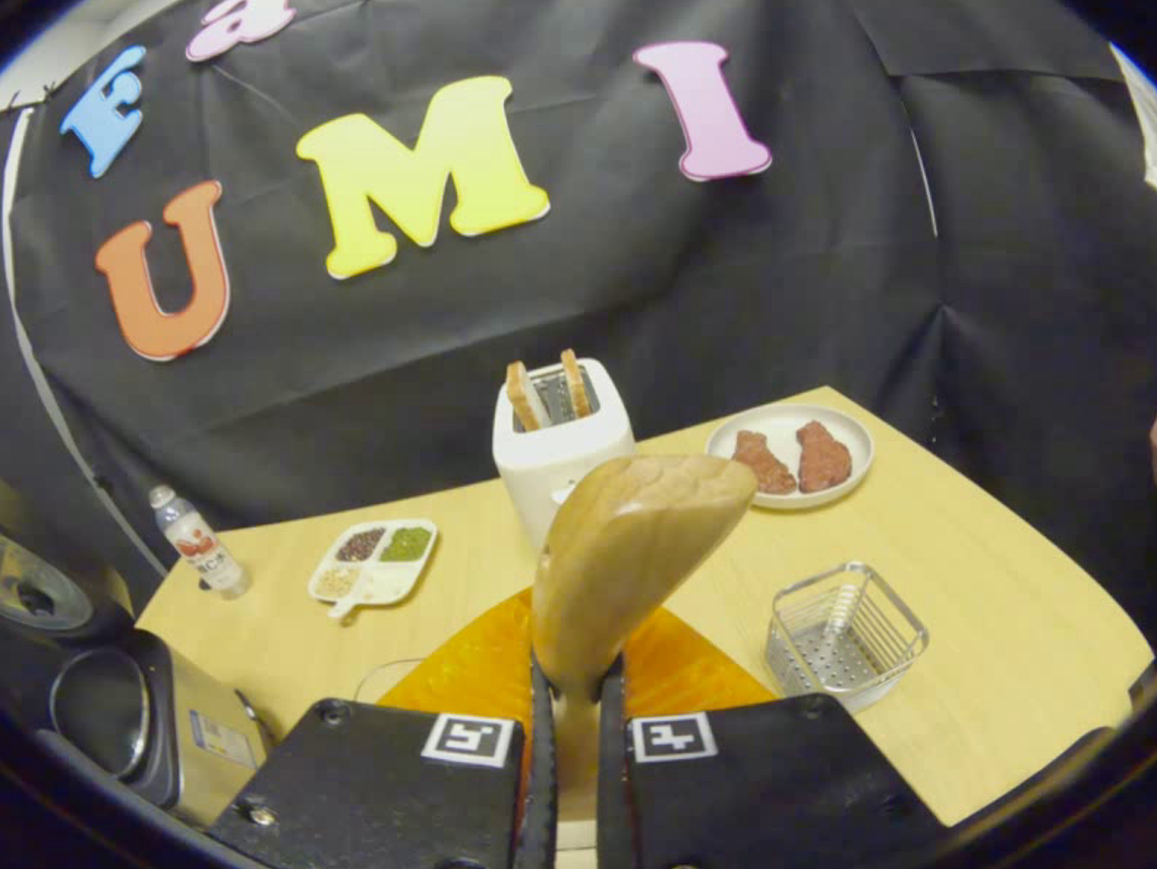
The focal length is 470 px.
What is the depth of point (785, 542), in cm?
40.0
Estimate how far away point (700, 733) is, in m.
0.059
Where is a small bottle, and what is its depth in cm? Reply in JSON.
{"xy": [192, 538], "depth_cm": 41.8}
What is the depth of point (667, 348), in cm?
71.7
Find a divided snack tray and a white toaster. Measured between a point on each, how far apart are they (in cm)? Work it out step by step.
Divided snack tray: at (362, 579), depth ~ 46.7 cm
White toaster: at (551, 455), depth ~ 38.0 cm
Gap in the image plane ~ 28.6 cm
Depth gap = 46.7 - 38.0 = 8.7 cm
Distance = sqrt(gap in the image plane**2 + depth gap**2) = sqrt(28.6**2 + 8.7**2) = 29.9 cm
